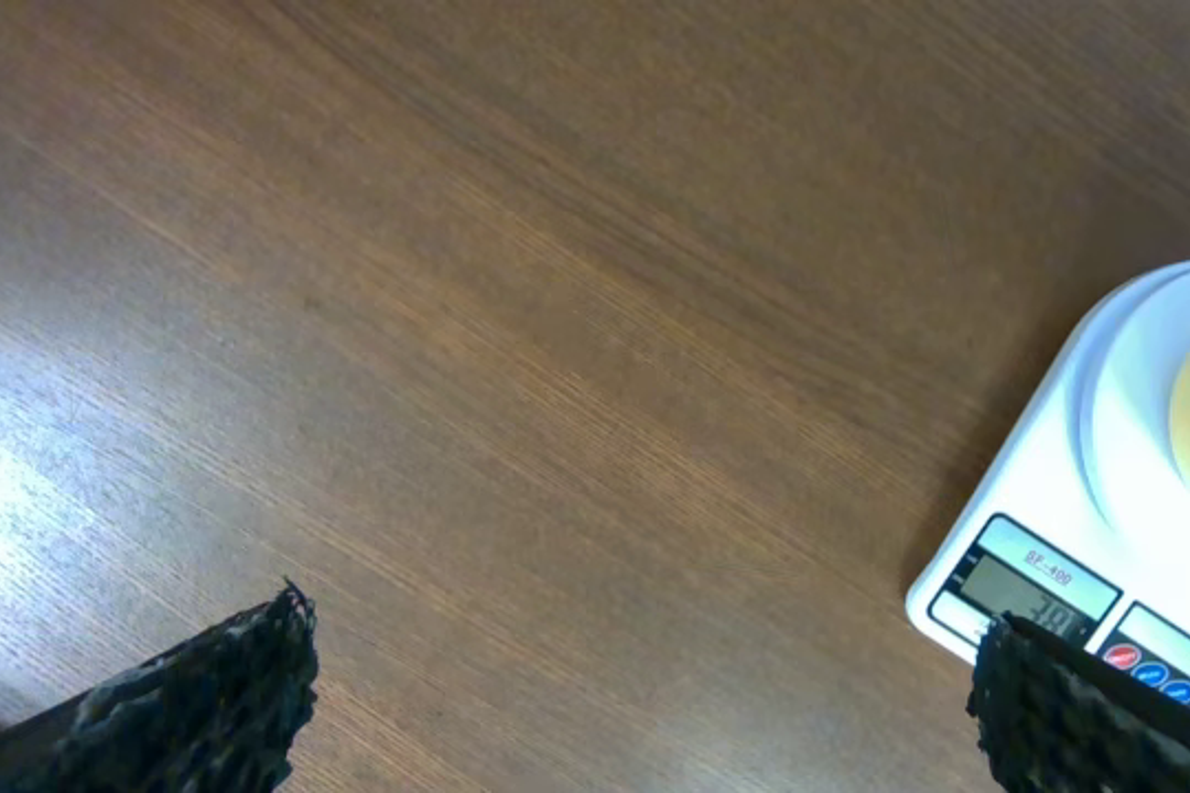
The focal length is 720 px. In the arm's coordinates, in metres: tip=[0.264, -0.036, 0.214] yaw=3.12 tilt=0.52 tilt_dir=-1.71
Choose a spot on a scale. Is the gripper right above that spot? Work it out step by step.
Scale: at (1085, 549)
Going straight down, the gripper lands at: (622, 504)
Error right in the image ≈ 0.199 m
Error up in the image ≈ -0.018 m
Image right, in the arm's axes = (cos(yaw), sin(yaw)) = (cos(3.12), sin(3.12)) = (-1.000, 0.022)
Image up, in the arm's axes = (-sin(yaw), cos(yaw)) = (-0.022, -1.000)
Move = error right × image right + error up × image up = 0.199 × (-1.000, 0.022) + (-0.018) × (-0.022, -1.000) = (-0.199, 0.022) m
Target = tip + move = (0.264, -0.036) + (-0.199, 0.022) = (0.065, -0.014) m
Length of the move = √((-0.199)² + 0.022²) = 0.200 m
Lined up (within 0.02 m)? 0.200 ≥ 0.02, so no
